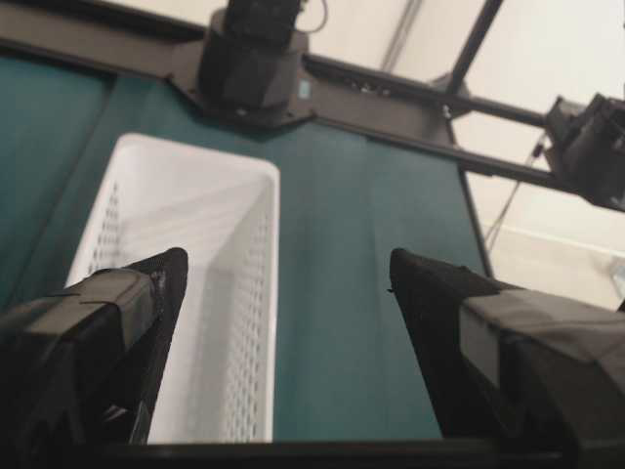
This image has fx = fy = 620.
> Estimate depth: the surface at [423, 70].
5.2 ft
> Tell me the distance between the camera and the basket located at [220, 313]. If something is missing from the image, reply none.
1.9 ft
